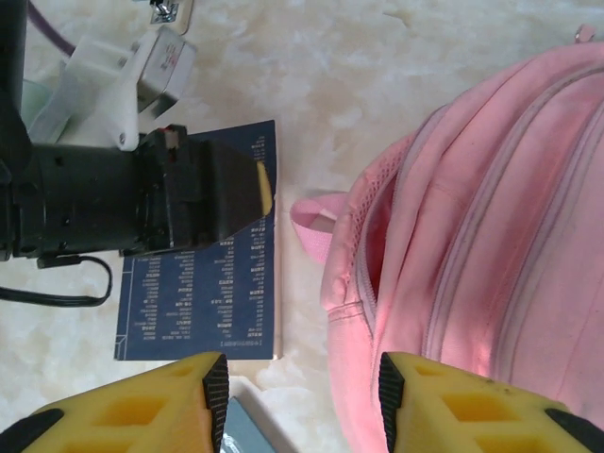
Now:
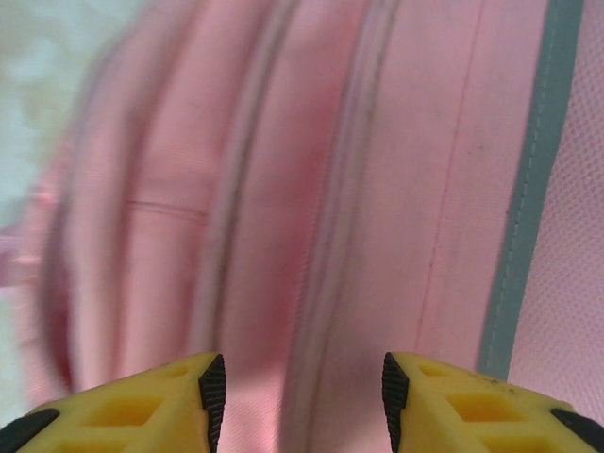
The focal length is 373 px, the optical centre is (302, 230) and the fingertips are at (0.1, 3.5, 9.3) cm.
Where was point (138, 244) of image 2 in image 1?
[430, 203]
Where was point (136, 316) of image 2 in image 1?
[420, 241]
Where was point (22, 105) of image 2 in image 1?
[333, 139]
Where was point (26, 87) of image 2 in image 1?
[339, 131]
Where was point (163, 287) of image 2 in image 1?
[438, 231]
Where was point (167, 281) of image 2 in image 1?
[441, 229]
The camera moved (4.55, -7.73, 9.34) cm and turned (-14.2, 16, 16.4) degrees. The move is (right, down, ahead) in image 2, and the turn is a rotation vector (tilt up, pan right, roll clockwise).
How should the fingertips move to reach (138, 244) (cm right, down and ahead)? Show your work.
Same point in image 1: (430, 203)
Lens distortion: small
Corrected for the turn = (430, 203) rotated by (14.2, -16, -16.4) degrees = (300, 90)
Disparity in x = 300 - 138 = 162 px
Pixels from centre = 300 - 302 = -2 px
Depth = (focal length * move right - pixels from centre * move ahead) / disparity = (373 * 4.55 - (-2) * 9.34) / 162 = (1697.15 - (-18.68)) / 162 = 1715.83 / 162 = 10.6 cm
Right of the camera = (x - centre x) * depth / focal length = (138 - 302) * 10.6 / 373 = -4.7 cm
Down from the camera = (y - centre y) * depth / focal length = (244 - 230) * 10.6 / 373 = 0.4 cm
From the fingertips = (right, down, depth) - fingertips = (-4.7, 0.4, 10.6) - (0.1, 3.5, 9.3) = (-4.8, -3.1, 1.3) cm
Between the fingers? no
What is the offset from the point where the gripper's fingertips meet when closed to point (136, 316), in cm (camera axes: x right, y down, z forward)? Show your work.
Same point in image 1: (420, 241)
Lens distortion: small
Corrected for the turn = (420, 241) rotated by (14.2, -16, -16.4) degrees = (300, 131)
Disparity in y = 131 - 316 = -185 px
Pixels from centre = 131 - 230 = -99 px
Depth = (focal length * move down - pixels from centre * move ahead) / disparity = (373 * (-7.73) - (-99) * 9.34) / (-185) = (-2883.29 - (-924.66)) / (-185) = -1958.63 / (-185) = 10.6 cm
Right of the camera = (x - centre x) * depth / focal length = (136 - 302) * 10.6 / 373 = -4.7 cm
Down from the camera = (y - centre y) * depth / focal length = (316 - 230) * 10.6 / 373 = 2.4 cm
From the fingertips = (right, down, depth) - fingertips = (-4.7, 2.4, 10.6) - (0.1, 3.5, 9.3) = (-4.8, -1.1, 1.3) cm
Between the fingers? no
